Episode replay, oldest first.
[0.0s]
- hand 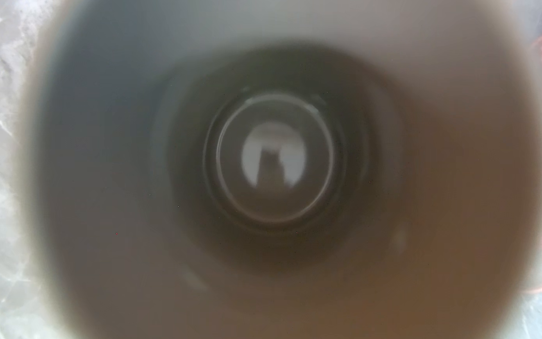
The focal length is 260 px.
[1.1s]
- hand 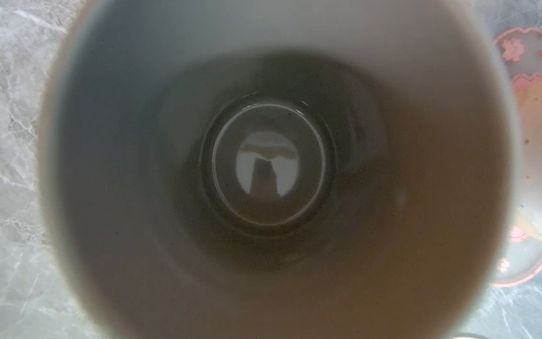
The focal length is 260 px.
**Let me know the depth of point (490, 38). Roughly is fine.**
16 centimetres

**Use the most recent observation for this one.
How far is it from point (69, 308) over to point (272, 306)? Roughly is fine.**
16 centimetres

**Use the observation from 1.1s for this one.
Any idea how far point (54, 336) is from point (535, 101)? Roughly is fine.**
29 centimetres

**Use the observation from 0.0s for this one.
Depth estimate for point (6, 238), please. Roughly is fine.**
17 centimetres

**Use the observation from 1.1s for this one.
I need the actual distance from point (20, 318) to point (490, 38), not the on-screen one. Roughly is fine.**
34 centimetres

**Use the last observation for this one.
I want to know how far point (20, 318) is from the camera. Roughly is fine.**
18 centimetres

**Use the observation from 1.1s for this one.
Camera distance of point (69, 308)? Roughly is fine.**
17 centimetres

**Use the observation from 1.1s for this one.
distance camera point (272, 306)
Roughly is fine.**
9 centimetres

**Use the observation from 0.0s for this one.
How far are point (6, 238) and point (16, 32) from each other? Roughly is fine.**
12 centimetres

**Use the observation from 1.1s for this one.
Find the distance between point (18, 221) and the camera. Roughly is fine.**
17 centimetres

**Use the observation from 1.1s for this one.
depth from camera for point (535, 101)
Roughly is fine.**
12 centimetres

